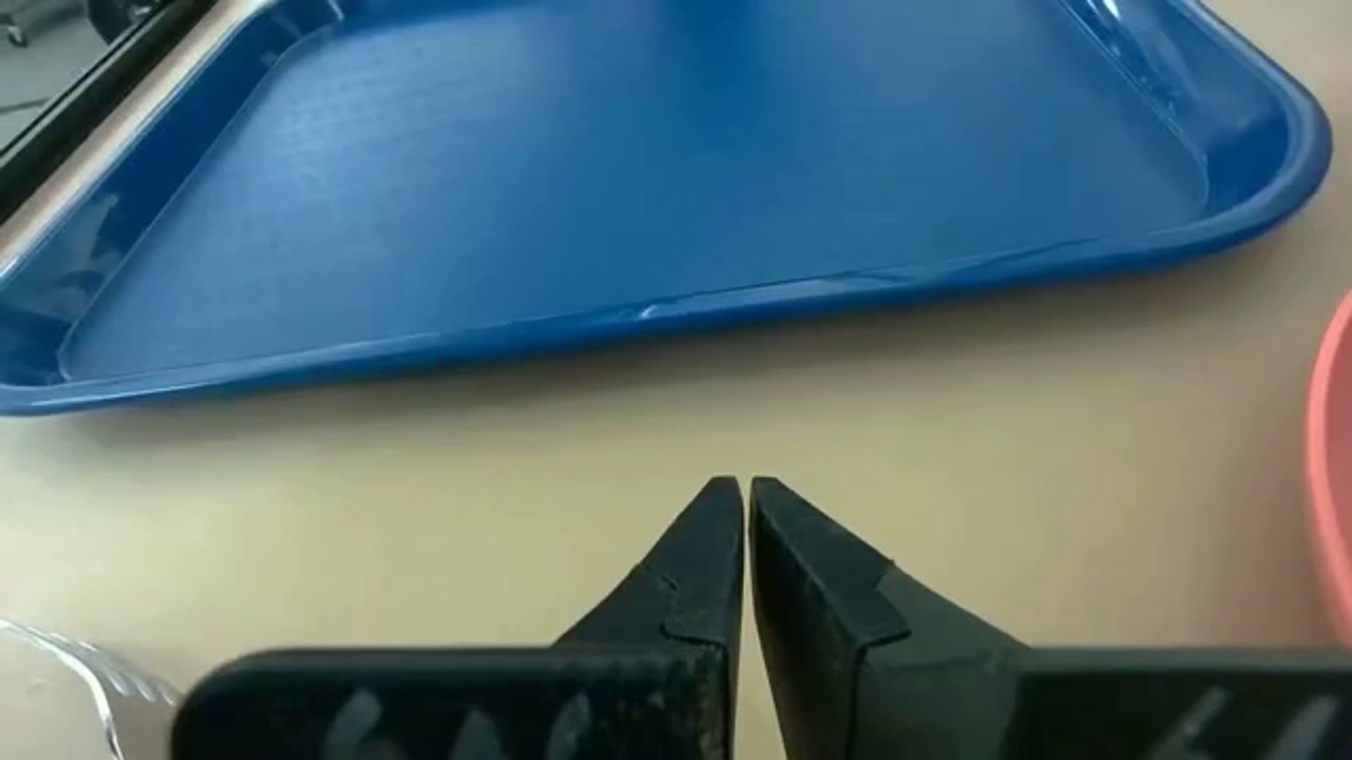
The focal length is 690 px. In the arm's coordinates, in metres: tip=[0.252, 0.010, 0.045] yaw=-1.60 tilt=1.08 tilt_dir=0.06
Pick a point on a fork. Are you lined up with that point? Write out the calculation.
Fork: pixel (134, 695)
Spot straight below the gripper: (774, 655)
Offset right in the image ≈ -0.167 m
Offset up in the image ≈ -0.002 m
Image right, in the arm's axes = (cos(yaw), sin(yaw)) = (cos(-1.60), sin(-1.60)) = (-0.029, -1.000)
Image up, in the arm's axes = (-sin(yaw), cos(yaw)) = (1.000, -0.029)
Move = offset right × image right + offset up × image up = -0.167 × (-0.029, -1.000) + (-0.002) × (1.000, -0.029) = (0.003, 0.167) m
Target = tip + move = (0.252, 0.010) + (0.003, 0.167) = (0.255, 0.177) m
Distance to move = √(0.003² + 0.167²) = 0.167 m
Lined up (within 0.02 m)? 0.167 ≥ 0.02, so no
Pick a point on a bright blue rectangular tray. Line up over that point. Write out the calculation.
Bright blue rectangular tray: pixel (438, 180)
Spot straight below the gripper: (774, 655)
Offset right in the image ≈ -0.126 m
Offset up in the image ≈ 0.204 m
Image right, in the arm's axes = (cos(yaw), sin(yaw)) = (cos(-1.60), sin(-1.60)) = (-0.029, -1.000)
Image up, in the arm's axes = (-sin(yaw), cos(yaw)) = (1.000, -0.029)
Move = offset right × image right + offset up × image up = -0.126 × (-0.029, -1.000) + 0.204 × (1.000, -0.029) = (0.208, 0.120) m
Target = tip + move = (0.252, 0.010) + (0.208, 0.120) = (0.460, 0.130) m
Distance to move = √(0.208² + 0.120²) = 0.240 m
Lined up before the move (within 0.02 m)? 0.240 ≥ 0.02, so no
